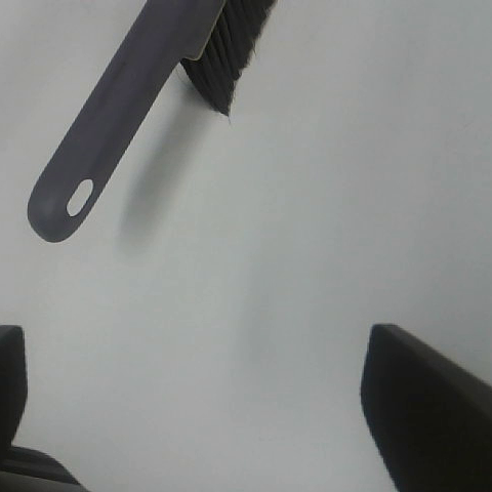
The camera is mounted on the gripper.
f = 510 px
In the gripper's frame of reference, is the brush at pixel (x=209, y=36) up or down from the jaws' axis, and how much? -> 69 millimeters up
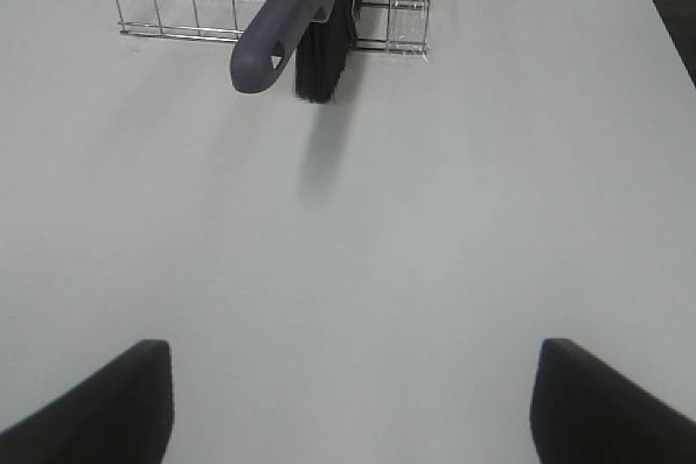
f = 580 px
In the gripper's frame of reference, is the brush at pixel (x=312, y=8) up or down from the jaws' axis, and how much? -> 69 millimeters up
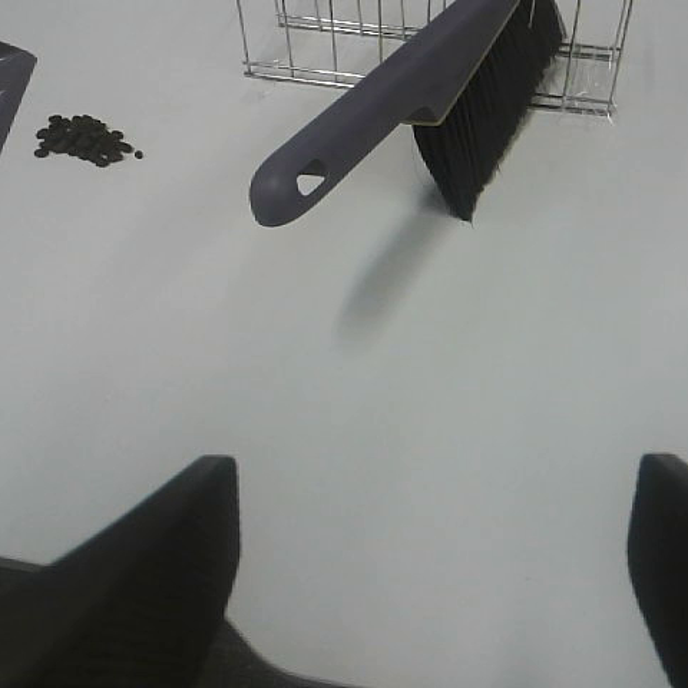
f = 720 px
In the gripper's frame of reference, is the brush at pixel (x=460, y=82) up or down from the jaws' axis, and how much? -> 50 millimeters up
